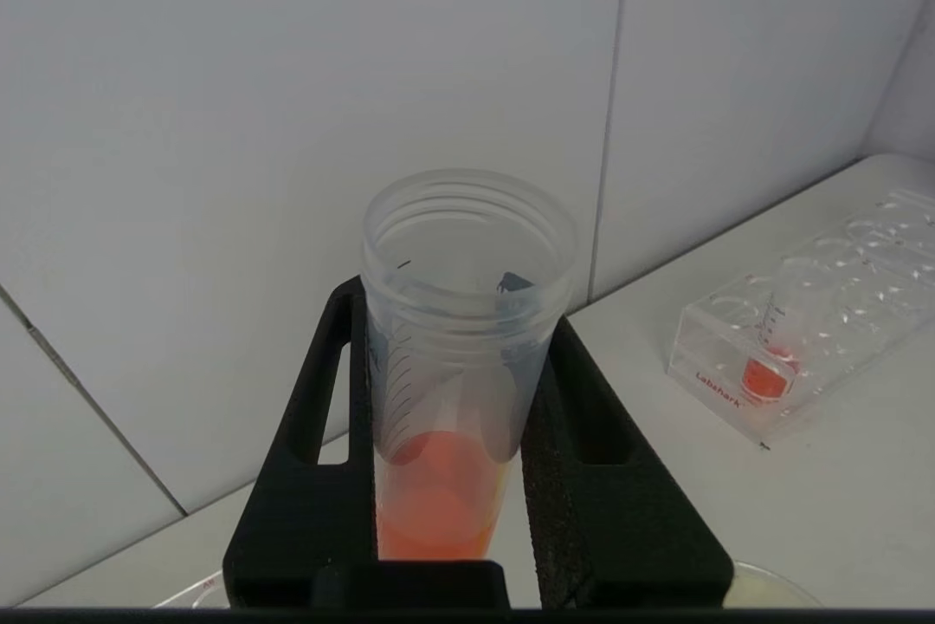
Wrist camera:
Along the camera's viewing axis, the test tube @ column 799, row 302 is 335 millimetres out.
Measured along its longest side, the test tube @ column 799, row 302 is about 97 millimetres.
